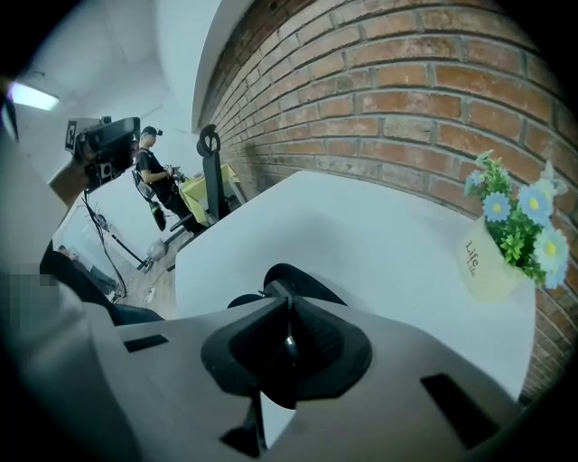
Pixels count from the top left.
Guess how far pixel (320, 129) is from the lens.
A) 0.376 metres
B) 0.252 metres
A
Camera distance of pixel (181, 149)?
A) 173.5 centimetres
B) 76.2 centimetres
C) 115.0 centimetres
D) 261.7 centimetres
A
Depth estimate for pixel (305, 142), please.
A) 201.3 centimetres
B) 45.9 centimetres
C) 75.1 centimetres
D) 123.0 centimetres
B
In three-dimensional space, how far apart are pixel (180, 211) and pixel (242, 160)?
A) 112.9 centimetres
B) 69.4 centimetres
A
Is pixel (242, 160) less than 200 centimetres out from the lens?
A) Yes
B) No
A
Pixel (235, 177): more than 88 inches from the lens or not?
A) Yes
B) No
B
